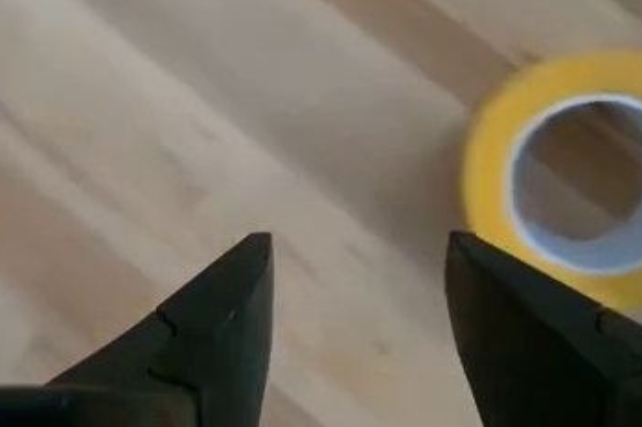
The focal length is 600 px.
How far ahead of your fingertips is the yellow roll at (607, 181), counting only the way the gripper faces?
Approx. 5 centimetres.
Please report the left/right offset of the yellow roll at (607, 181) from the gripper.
7 centimetres to the right or so.
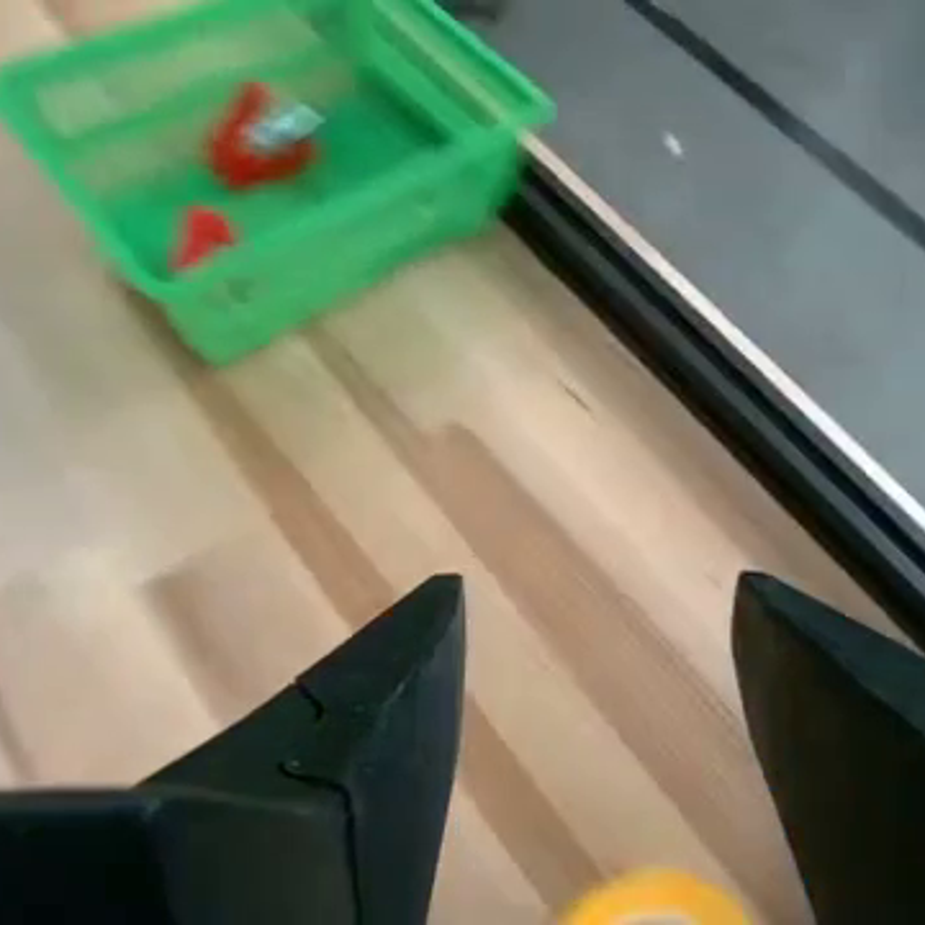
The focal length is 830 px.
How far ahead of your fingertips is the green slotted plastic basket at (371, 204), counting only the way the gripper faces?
Approx. 17 centimetres.
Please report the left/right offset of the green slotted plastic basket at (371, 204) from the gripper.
6 centimetres to the left or so.
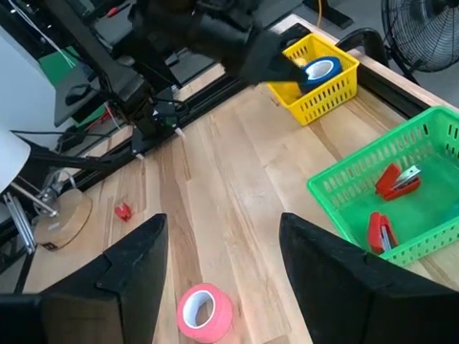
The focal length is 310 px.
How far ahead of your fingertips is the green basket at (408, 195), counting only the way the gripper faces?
Approx. 20 centimetres.
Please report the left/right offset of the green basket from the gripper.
21 centimetres to the right or so.
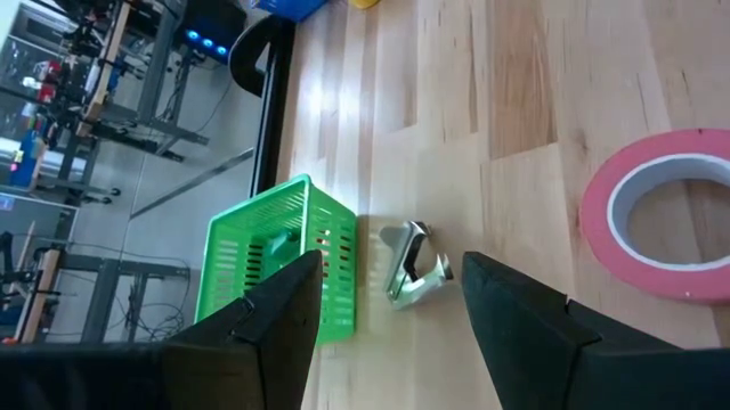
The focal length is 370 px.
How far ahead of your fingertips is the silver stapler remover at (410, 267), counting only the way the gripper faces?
Approx. 10 centimetres.
